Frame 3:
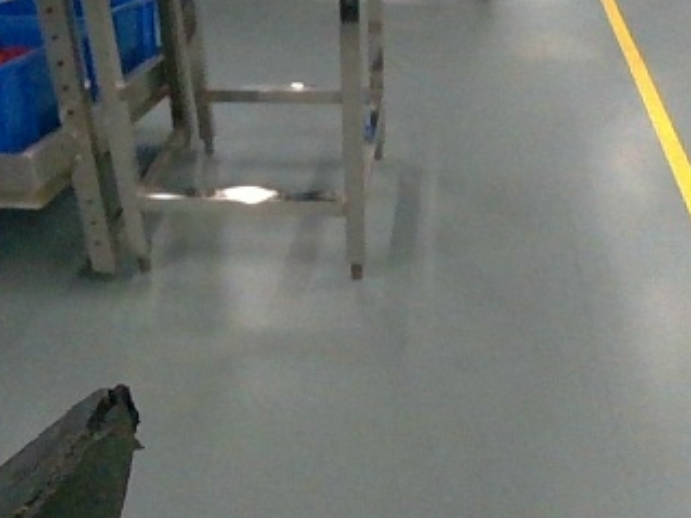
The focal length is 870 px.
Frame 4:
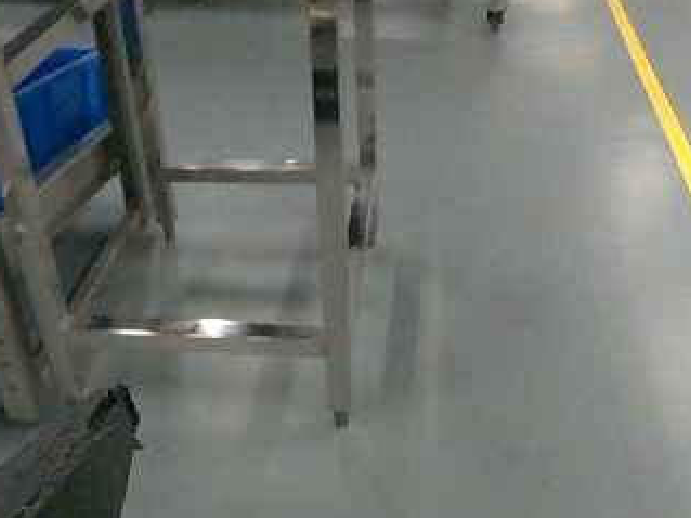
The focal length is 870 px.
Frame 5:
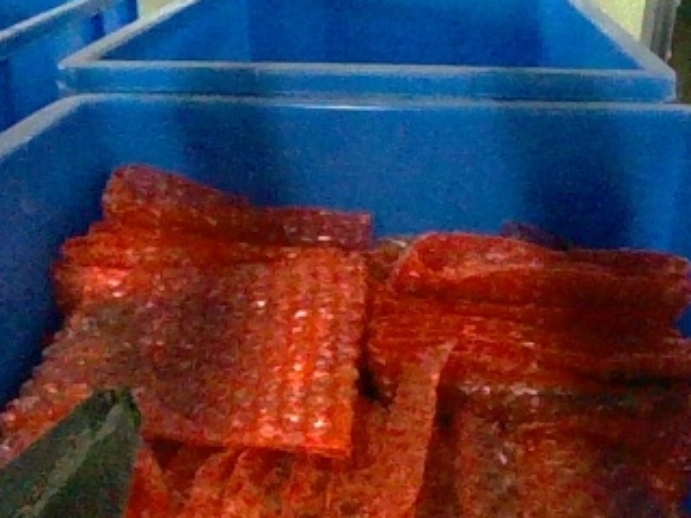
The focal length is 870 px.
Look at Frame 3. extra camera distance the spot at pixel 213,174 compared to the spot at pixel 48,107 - 0.6 m
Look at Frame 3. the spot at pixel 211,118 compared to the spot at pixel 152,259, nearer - the spot at pixel 152,259
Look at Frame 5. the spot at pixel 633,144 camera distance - 0.5 m
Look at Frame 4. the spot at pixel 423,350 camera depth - 1.7 m
